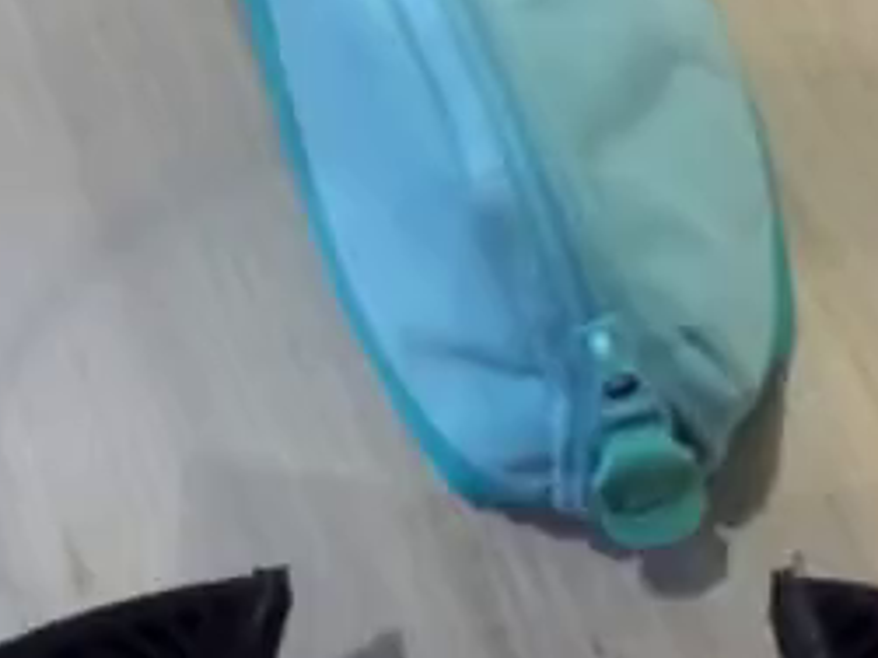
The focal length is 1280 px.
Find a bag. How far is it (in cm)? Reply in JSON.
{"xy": [491, 47], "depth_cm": 18.7}
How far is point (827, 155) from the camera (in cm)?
27.0
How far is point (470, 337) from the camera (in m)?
0.21
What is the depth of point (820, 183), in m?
0.27
